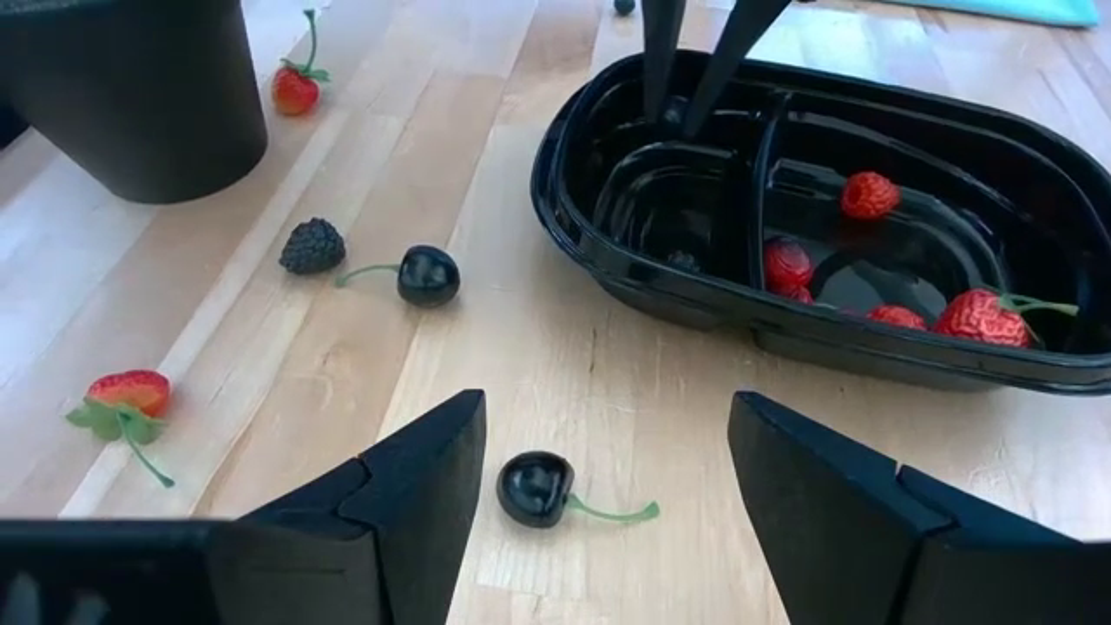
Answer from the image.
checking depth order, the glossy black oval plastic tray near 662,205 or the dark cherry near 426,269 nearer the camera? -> the dark cherry
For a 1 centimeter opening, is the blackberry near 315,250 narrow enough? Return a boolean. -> false
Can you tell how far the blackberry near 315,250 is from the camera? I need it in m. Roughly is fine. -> 0.24 meters
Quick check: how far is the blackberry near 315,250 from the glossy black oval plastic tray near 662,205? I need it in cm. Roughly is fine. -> 16 centimeters
